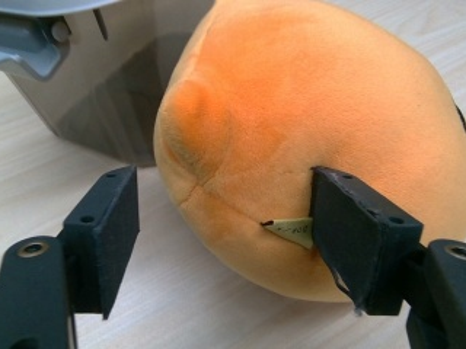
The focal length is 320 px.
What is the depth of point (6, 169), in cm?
24.9
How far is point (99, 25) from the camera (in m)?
0.147
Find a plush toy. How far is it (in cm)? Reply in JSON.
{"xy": [302, 90], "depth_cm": 11.7}
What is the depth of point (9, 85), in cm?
33.3
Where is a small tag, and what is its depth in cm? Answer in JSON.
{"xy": [293, 229], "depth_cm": 10.1}
